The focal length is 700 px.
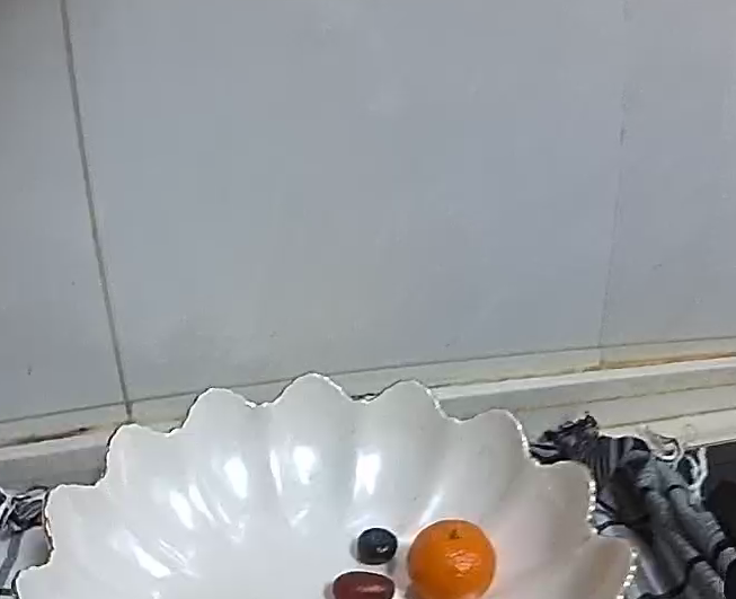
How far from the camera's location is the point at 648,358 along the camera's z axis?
51.9 centimetres

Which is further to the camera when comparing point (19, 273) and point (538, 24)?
point (538, 24)

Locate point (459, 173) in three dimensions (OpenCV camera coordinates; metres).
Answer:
(0.057, -0.079, 0.424)

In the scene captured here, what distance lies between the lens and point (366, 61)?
38.3 centimetres

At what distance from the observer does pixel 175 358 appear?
420 millimetres

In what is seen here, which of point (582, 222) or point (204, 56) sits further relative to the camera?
point (582, 222)

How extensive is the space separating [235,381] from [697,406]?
374 mm

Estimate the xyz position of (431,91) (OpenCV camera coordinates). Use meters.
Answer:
(0.039, -0.124, 0.399)

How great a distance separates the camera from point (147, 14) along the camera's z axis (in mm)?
341

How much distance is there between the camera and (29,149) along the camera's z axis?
13.70 inches

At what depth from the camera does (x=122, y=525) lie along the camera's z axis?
0.33m

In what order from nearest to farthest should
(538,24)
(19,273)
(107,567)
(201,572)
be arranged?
1. (107,567)
2. (201,572)
3. (19,273)
4. (538,24)

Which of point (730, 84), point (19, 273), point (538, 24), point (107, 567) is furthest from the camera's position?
point (730, 84)

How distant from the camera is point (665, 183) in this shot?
0.46 meters

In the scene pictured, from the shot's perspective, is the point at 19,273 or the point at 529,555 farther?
the point at 19,273

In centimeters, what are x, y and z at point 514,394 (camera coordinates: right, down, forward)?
(10.4, 6.4, 48.0)

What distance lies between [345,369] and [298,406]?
1.89 inches

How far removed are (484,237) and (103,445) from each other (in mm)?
277

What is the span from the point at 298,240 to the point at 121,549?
0.20 meters

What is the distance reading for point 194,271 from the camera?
1.321 feet

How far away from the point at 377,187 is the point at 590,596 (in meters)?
0.26

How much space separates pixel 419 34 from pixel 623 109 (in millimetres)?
148

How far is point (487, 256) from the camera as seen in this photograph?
0.45 metres
